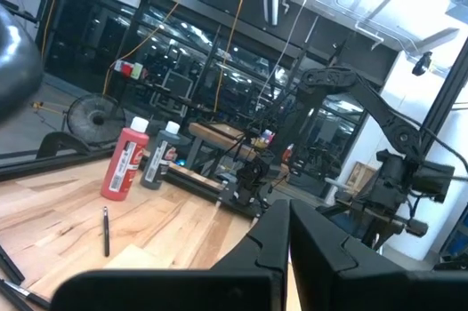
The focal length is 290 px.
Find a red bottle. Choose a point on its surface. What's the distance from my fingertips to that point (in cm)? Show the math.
Where the fingertips would meet: pixel (293, 213), depth ≈ 11.0 cm
Red bottle: pixel (133, 139), depth ≈ 53.2 cm
Forward = object depth − fingertip depth = 53.2 − 11.0 = 42.2 cm
Right of the fingertips ≈ -25.6 cm
Down from the fingertips ≈ -6.3 cm
Total distance = √(forward² + right² + down²) = √(42.2² + (-25.6)² + (-6.3)²) = 49.8 cm
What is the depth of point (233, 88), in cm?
415.1
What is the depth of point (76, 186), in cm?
54.0
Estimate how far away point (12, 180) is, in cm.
46.7
